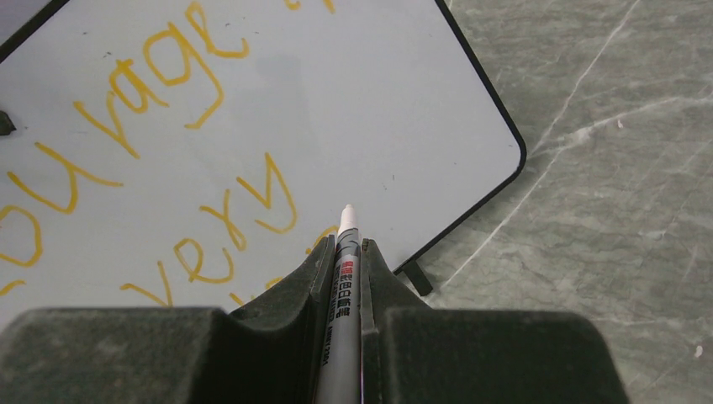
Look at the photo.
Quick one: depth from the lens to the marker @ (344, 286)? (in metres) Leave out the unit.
0.111

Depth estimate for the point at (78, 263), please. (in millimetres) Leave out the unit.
268

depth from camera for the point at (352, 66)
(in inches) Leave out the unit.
10.1

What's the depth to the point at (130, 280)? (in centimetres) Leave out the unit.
28.0

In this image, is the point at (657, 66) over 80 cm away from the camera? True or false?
false

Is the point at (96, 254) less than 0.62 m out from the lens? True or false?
true

